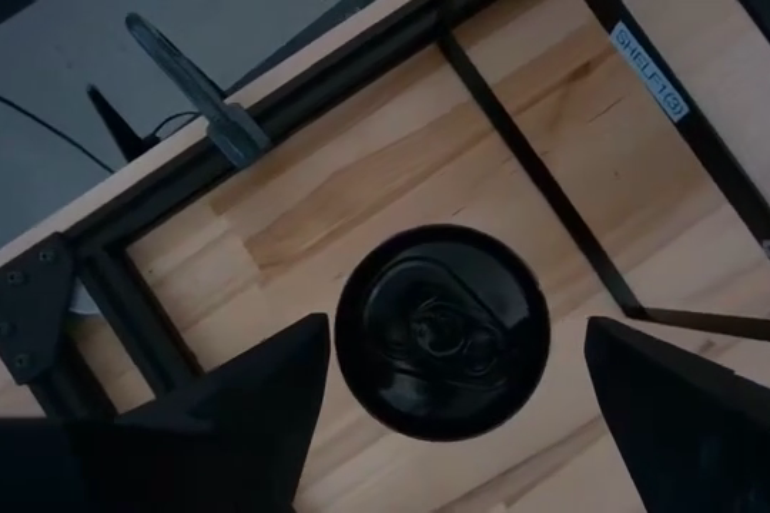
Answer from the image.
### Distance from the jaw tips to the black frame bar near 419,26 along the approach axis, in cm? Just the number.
19.8

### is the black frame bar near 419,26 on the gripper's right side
Nope

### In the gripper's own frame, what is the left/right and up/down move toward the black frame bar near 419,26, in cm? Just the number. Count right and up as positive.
[-1.6, 9.2]

